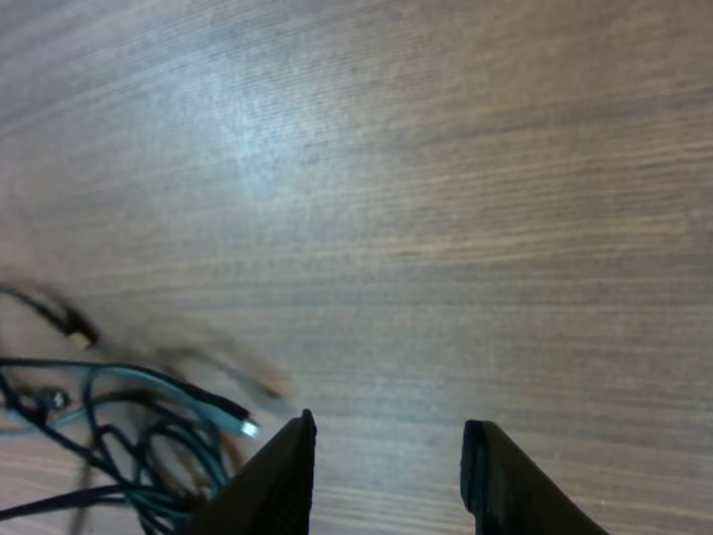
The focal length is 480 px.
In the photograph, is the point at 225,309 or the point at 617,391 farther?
the point at 225,309

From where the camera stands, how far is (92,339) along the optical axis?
1.077 feet

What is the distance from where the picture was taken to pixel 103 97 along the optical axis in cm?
26.3

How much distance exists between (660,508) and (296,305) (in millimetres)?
192

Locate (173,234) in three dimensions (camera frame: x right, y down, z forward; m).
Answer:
(-0.099, -0.018, 0.271)

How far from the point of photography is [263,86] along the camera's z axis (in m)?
0.221

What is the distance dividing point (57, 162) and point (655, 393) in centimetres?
33.3

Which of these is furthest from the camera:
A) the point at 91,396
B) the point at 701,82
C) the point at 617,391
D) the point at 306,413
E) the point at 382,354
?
the point at 91,396

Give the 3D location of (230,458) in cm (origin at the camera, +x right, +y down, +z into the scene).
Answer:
(-7.8, 11.9, 30.7)

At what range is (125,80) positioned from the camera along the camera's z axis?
9.96 inches

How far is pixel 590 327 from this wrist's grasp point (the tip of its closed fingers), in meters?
0.131

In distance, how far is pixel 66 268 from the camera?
318 mm

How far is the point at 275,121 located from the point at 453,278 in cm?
10.8

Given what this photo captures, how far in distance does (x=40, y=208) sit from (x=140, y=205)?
8.4cm

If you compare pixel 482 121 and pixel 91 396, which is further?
pixel 91 396

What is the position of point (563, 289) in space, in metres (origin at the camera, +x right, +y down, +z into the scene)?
(0.085, 0.009, 0.190)

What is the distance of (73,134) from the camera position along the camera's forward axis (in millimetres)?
280

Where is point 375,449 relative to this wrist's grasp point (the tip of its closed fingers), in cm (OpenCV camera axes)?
(0.3, 6.3, 16.2)

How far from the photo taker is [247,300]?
0.263 meters

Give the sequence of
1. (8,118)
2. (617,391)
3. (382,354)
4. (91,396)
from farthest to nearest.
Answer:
(91,396)
(8,118)
(382,354)
(617,391)

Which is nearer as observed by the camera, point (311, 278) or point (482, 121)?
point (482, 121)

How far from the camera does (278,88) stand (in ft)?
0.715

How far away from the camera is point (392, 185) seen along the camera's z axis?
0.208m

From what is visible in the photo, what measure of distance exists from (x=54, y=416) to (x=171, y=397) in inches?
5.02

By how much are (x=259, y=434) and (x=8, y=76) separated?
25.0 centimetres

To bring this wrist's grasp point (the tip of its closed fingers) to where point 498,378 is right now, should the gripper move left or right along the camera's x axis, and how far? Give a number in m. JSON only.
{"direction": "right", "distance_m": 0.057}

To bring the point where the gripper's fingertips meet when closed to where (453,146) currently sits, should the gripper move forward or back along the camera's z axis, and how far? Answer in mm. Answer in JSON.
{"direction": "forward", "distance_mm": 98}
